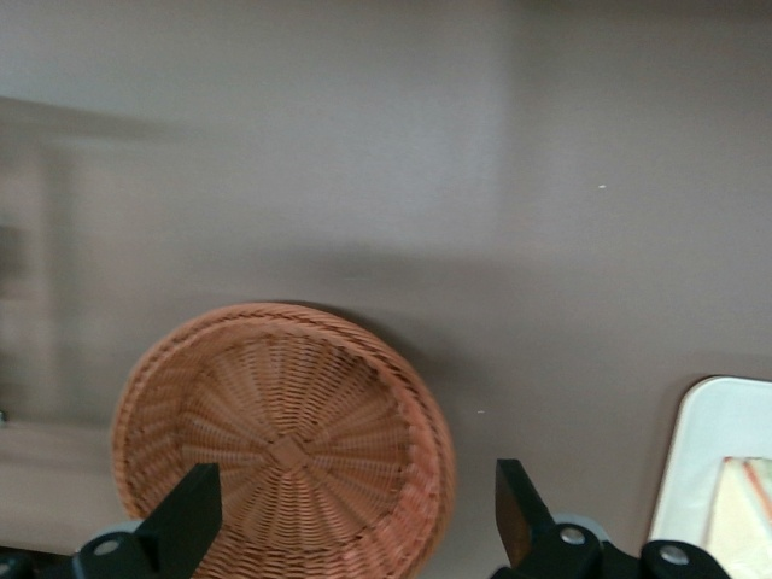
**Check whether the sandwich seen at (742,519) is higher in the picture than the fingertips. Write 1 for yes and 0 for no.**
0

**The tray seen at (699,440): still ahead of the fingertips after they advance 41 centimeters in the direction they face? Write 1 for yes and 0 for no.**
0

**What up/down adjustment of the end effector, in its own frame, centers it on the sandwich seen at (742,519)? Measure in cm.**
down: 17.7

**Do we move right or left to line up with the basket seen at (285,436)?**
left

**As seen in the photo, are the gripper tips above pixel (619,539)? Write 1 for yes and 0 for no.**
1

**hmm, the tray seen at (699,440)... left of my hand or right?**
right

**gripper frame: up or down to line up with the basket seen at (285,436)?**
down

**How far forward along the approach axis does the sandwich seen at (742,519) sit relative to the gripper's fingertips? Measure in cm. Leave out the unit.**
21.0

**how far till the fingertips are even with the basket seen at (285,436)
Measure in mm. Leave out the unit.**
256

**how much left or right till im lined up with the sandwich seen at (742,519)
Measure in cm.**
right: 31.7

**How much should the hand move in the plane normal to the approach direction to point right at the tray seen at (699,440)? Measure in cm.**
right: 29.4 / down: 12.0

